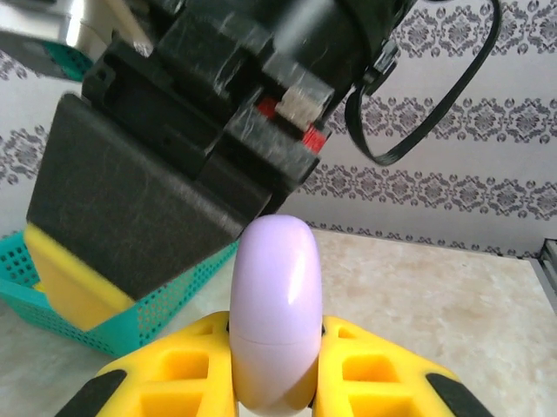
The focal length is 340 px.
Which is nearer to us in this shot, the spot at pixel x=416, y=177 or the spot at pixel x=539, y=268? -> The spot at pixel x=539, y=268, it seems.
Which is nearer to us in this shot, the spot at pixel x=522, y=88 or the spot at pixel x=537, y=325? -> The spot at pixel x=537, y=325, it seems.
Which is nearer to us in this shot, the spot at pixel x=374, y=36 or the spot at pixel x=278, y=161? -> The spot at pixel x=278, y=161, it seems.
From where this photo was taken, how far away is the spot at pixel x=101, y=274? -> Close to 9.0cm.
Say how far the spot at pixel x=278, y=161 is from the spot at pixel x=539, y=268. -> Roughly 62.1cm in a straight line.
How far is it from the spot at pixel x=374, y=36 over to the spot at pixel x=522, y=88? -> They're about 56.0cm apart.
